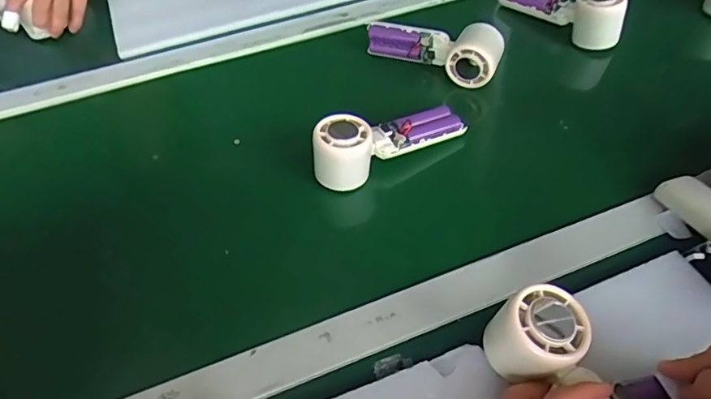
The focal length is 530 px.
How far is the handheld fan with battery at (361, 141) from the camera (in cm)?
53.0
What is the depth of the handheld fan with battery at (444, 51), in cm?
63.5
